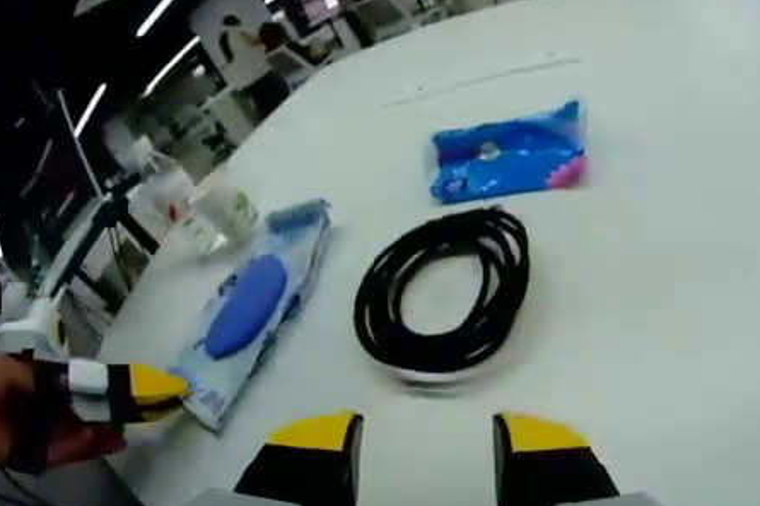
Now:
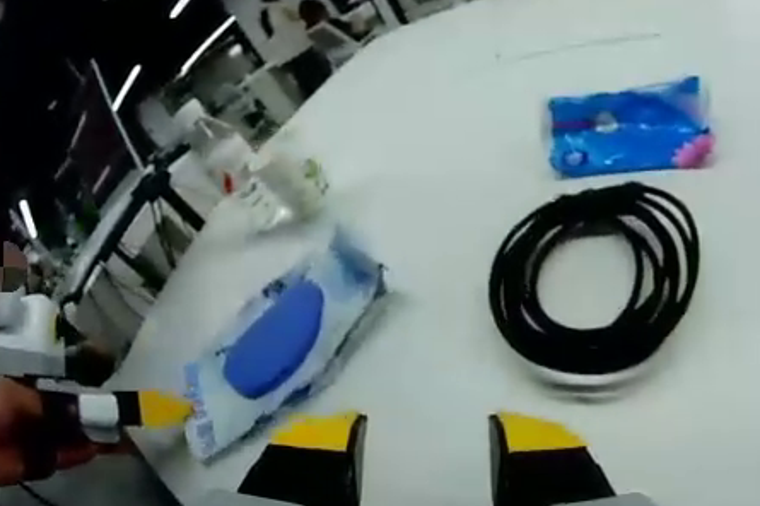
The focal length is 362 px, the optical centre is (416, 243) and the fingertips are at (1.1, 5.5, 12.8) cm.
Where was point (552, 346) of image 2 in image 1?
[407, 350]
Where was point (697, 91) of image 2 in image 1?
[576, 116]
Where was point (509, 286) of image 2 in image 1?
[374, 301]
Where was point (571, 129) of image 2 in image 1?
[456, 159]
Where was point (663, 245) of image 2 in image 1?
[507, 262]
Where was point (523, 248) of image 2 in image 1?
[389, 269]
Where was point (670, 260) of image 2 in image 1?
[510, 274]
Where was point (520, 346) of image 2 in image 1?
[379, 353]
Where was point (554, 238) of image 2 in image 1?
[417, 261]
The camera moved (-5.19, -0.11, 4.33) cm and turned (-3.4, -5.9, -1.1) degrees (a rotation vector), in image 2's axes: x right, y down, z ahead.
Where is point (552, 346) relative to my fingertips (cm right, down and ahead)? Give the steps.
In image 1: (407, 350)
Lens distortion: too large to triangulate
Depth ≈ 15.3 cm
Right of the camera ≈ 6.2 cm
Down from the camera ≈ 4.7 cm
Offset = (right, down, depth) - fingertips = (6.2, 4.7, 15.3) - (1.1, 5.5, 12.8) = (5.1, -0.8, 2.5) cm
Between the fingers? no
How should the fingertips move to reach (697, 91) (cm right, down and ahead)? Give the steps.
In image 1: (576, 116)
Lens distortion: too large to triangulate
Depth ≈ 18.7 cm
Right of the camera ≈ 20.5 cm
Down from the camera ≈ -11.1 cm
Offset = (right, down, depth) - fingertips = (20.5, -11.1, 18.7) - (1.1, 5.5, 12.8) = (19.4, -16.6, 5.9) cm
Between the fingers? no
